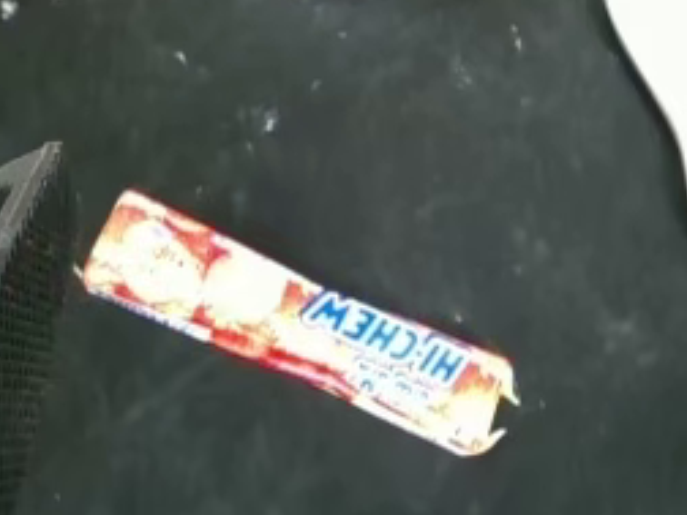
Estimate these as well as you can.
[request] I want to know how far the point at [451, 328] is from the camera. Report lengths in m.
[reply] 0.283m
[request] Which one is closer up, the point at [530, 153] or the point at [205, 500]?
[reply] the point at [205, 500]
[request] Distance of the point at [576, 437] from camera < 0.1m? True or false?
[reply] false
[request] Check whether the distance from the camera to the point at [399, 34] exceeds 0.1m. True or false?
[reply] true
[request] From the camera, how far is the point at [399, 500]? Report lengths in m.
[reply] 0.264m
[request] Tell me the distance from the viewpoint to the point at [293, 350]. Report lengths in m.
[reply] 0.255m
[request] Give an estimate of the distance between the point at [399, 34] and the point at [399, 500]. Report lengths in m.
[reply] 0.155m
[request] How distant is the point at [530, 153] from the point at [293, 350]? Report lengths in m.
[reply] 0.114m
